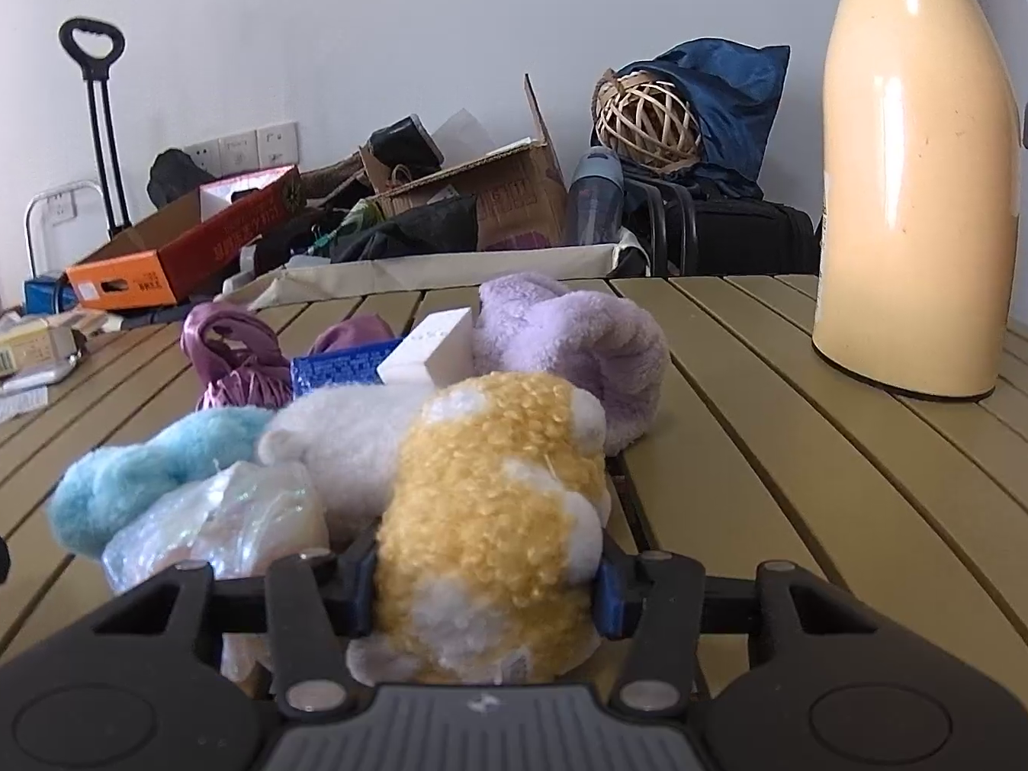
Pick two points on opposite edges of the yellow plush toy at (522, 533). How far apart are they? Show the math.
Physical size ≈ 4.5 cm
Edges: (382, 522), (601, 540)
Apparent size = √((601 - 382)² + (540 - 522)²) = 220 px
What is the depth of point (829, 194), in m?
0.290
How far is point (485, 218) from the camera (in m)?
0.679
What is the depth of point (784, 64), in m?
0.762
